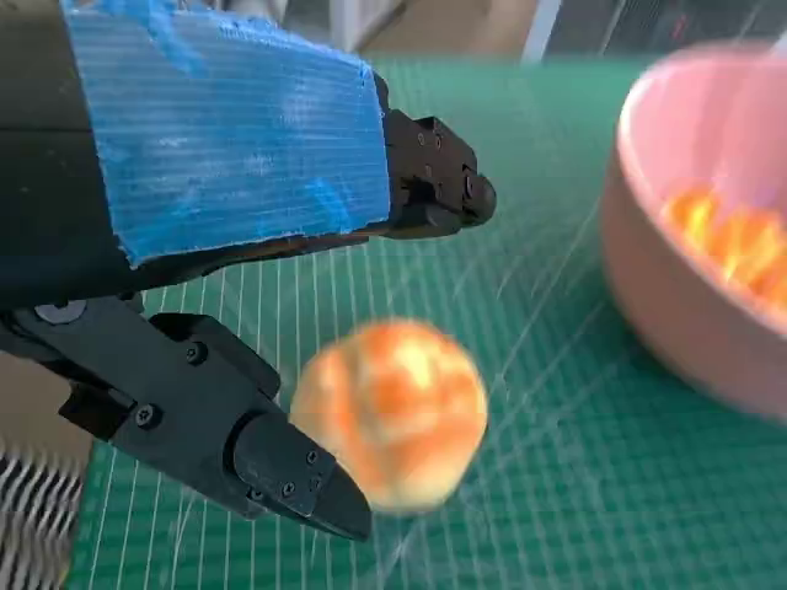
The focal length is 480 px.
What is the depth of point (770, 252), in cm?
22.4
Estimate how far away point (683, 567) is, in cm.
18.9
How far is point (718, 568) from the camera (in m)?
0.190
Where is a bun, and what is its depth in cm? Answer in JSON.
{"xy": [391, 412], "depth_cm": 15.8}
